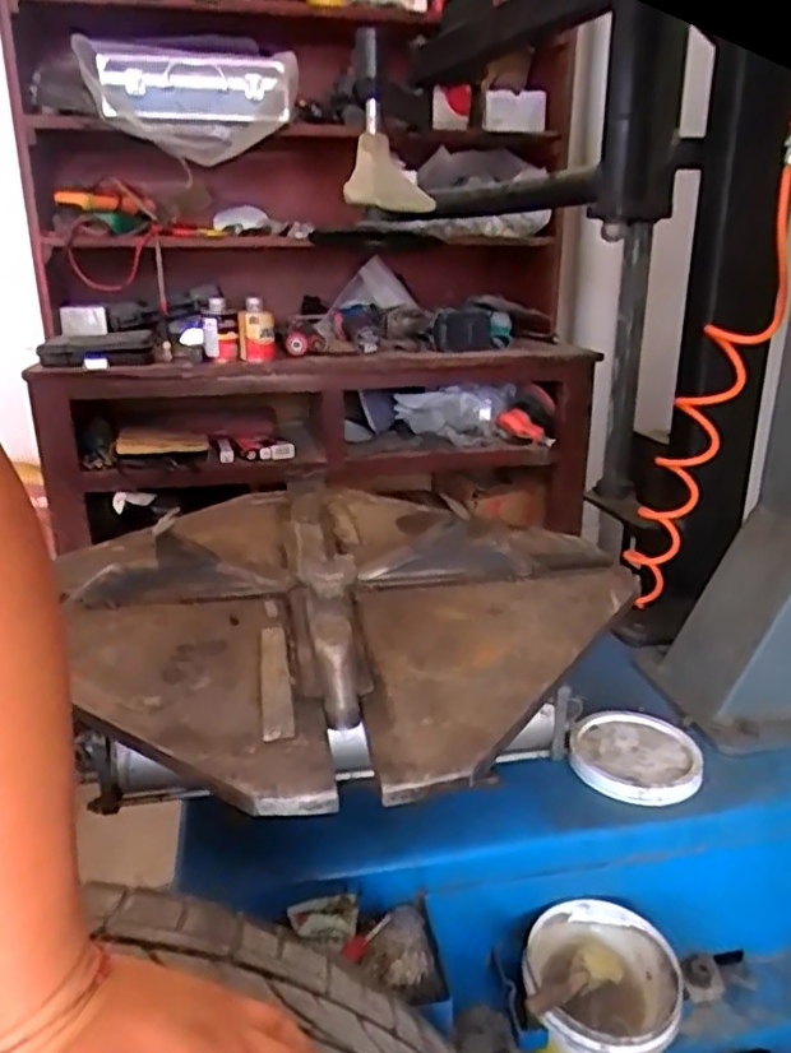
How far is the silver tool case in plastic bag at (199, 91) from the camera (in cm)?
138.1
